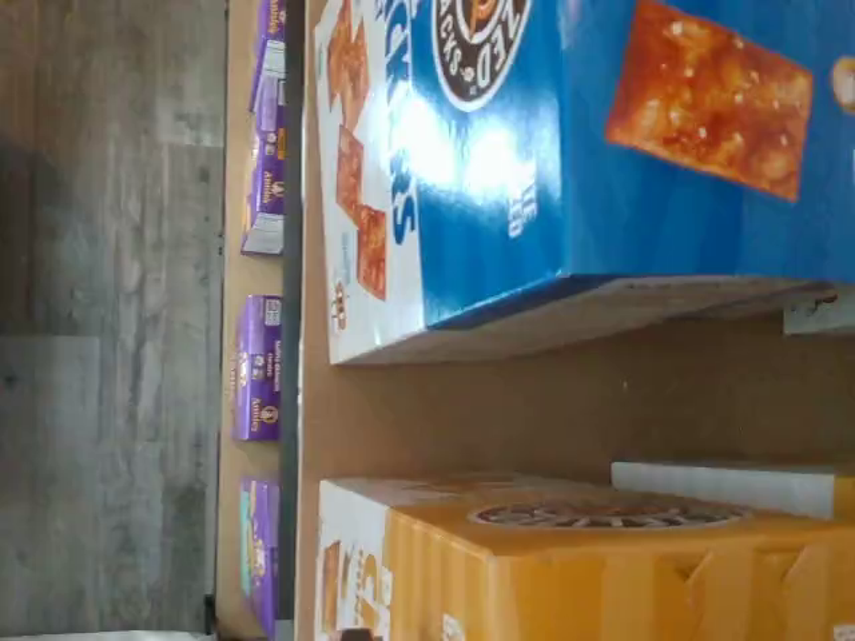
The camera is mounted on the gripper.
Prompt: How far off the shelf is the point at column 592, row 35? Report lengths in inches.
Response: 8.4 in

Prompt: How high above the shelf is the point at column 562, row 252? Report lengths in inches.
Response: 8.2 in

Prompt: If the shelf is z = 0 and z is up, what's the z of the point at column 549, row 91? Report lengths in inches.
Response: 8.1 in

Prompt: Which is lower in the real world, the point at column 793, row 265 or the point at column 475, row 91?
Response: the point at column 475, row 91

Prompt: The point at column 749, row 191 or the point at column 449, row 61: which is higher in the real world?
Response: the point at column 749, row 191

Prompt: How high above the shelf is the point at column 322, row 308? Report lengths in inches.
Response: 0.0 in

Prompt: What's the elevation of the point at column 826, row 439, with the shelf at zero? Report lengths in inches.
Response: 0.0 in

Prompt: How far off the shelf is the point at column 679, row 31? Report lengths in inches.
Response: 8.6 in

